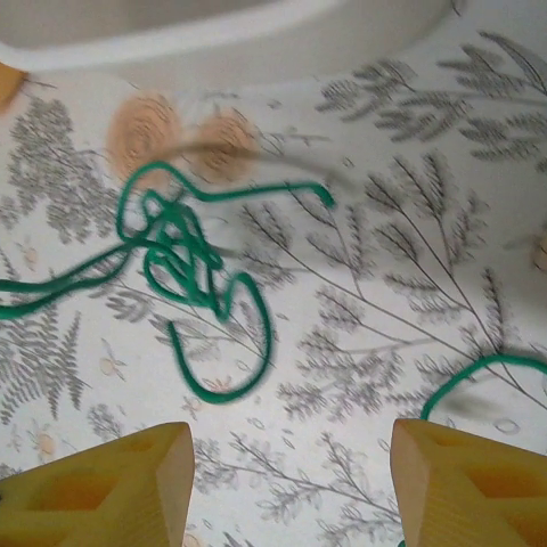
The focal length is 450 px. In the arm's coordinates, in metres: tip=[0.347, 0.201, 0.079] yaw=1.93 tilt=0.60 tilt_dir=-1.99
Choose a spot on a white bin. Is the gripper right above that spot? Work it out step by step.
White bin: pixel (165, 45)
Going straight down, the gripper lands at: (375, 370)
Gap right in the image ~ -0.030 m
Gap up in the image ~ 0.088 m
Image right, in the arm's axes = (cos(yaw), sin(yaw)) = (cos(1.93), sin(1.93)) = (-0.352, 0.936)
Image up, in the arm's axes = (-sin(yaw), cos(yaw)) = (-0.936, -0.352)
Move = gap right * image right + gap up * image up = -0.030 * (-0.352, 0.936) + 0.088 * (-0.936, -0.352) = (-0.072, -0.059) m
Goal = tip + move = (0.347, 0.201) + (-0.072, -0.059) = (0.275, 0.142) m
Length of the move = sqrt((-0.072)**2 + (-0.059)**2) = 0.093 m
Lined up (within 0.02 m)? 0.093 >= 0.02, so no
